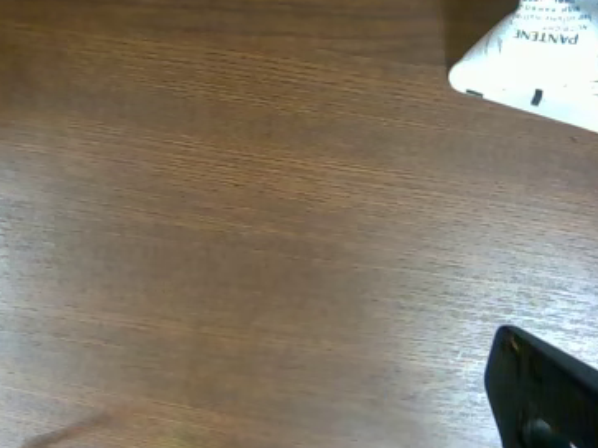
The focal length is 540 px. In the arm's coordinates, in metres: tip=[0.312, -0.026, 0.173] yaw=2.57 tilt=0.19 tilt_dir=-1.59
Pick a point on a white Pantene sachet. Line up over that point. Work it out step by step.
White Pantene sachet: pixel (552, 65)
Where the gripper would land: (261, 132)
Gap right in the image ≈ 0.112 m
Gap up in the image ≈ 0.041 m
Image right, in the arm's axes = (cos(yaw), sin(yaw)) = (cos(2.57), sin(2.57)) = (-0.841, 0.541)
Image up, in the arm's axes = (-sin(yaw), cos(yaw)) = (-0.541, -0.841)
Move = gap right × image right + gap up × image up = 0.112 × (-0.841, 0.541) + 0.041 × (-0.541, -0.841) = (-0.116, 0.026) m
Target = tip + move = (0.312, -0.026) + (-0.116, 0.026) = (0.196, 0.000) m
Length of the move = √((-0.116)² + 0.026²) = 0.119 m
Lined up already (within 0.02 m)? 0.119 ≥ 0.02, so no
